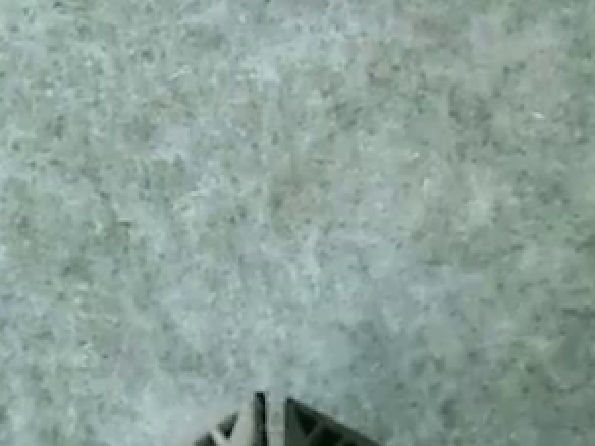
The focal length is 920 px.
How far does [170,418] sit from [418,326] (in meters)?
0.044

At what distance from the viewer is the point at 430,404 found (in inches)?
5.80

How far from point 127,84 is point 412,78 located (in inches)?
2.03

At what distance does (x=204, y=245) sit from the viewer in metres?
0.161

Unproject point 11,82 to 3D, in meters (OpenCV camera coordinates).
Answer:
(-0.052, -0.025, 0.177)

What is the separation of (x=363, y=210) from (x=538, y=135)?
3.3 centimetres

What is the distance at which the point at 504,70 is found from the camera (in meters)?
0.162

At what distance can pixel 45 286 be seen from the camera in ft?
0.538

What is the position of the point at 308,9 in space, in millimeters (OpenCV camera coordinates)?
(2, -38, 171)

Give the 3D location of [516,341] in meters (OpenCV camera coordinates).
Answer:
(0.036, 0.019, 0.148)

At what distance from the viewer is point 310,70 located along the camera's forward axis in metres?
0.168

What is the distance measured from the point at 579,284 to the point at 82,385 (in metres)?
0.085

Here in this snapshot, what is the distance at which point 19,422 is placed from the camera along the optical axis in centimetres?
15.8

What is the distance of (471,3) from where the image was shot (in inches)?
6.56

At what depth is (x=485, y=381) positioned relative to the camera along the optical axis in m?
0.147

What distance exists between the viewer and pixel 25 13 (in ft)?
0.592

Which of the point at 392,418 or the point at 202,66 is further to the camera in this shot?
the point at 202,66
